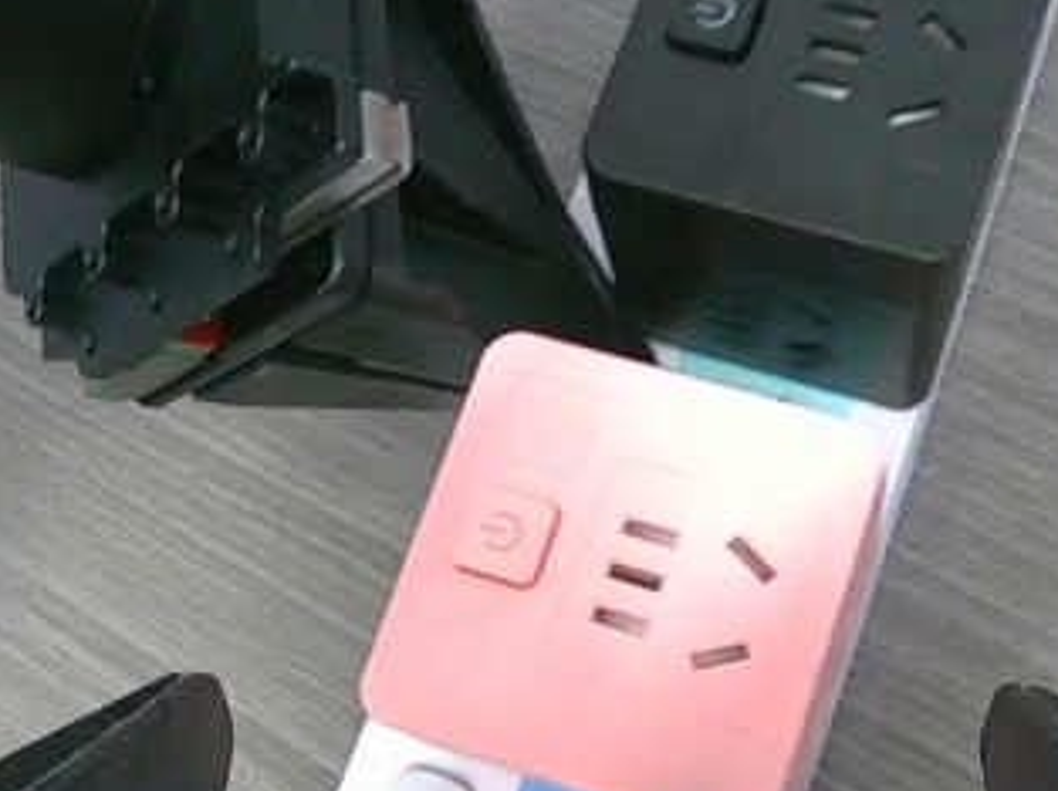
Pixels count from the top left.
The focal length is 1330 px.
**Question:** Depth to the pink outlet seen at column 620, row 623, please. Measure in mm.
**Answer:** 177 mm, roughly.

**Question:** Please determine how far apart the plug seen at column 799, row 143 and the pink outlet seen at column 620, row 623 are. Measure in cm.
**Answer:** The distance is about 7.3 cm.

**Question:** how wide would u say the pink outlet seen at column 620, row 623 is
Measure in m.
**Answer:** Probably around 0.060 m.

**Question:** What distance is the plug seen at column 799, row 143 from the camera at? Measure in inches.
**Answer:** The camera is 7.4 in from the plug seen at column 799, row 143.

